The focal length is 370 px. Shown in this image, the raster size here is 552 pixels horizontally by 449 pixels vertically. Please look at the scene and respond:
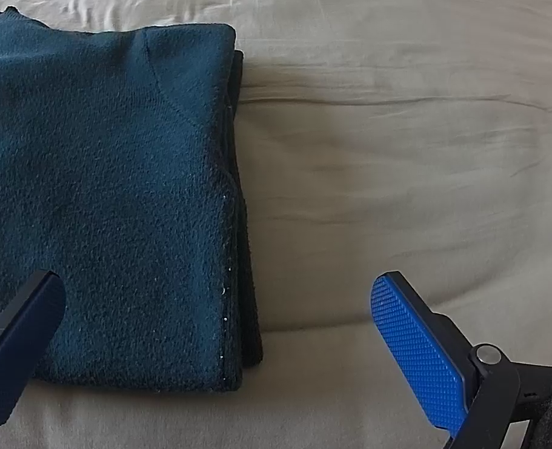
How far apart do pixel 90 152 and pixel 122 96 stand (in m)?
0.046

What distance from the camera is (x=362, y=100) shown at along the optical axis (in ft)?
0.941

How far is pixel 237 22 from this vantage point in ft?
1.056

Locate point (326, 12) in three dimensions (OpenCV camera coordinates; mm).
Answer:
(61, -222, 352)

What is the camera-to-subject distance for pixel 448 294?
21.9cm

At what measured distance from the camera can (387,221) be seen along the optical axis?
23.7 cm

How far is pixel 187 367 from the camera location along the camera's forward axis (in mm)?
145

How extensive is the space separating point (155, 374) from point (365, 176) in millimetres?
182

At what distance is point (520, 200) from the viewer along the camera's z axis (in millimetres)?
265

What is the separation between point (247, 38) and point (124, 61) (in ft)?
0.424

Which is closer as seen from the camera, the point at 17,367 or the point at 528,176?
the point at 17,367

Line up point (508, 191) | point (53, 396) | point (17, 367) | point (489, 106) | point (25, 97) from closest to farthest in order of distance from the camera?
1. point (17, 367)
2. point (53, 396)
3. point (25, 97)
4. point (508, 191)
5. point (489, 106)

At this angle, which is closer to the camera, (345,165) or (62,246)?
(62,246)

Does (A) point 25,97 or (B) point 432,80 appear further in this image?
(B) point 432,80

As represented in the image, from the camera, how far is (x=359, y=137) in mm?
268

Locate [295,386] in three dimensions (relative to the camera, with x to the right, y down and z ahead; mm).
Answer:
(12, 84, 181)

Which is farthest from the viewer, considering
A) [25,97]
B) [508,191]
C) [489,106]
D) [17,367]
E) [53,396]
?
[489,106]

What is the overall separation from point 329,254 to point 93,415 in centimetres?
15.7

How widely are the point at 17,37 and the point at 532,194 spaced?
0.458m

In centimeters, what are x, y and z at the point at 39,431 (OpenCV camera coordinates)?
(-11.3, 11.3, 14.2)

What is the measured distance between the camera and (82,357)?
14.4 centimetres

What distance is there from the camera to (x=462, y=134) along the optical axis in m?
0.289

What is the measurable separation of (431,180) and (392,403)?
157mm
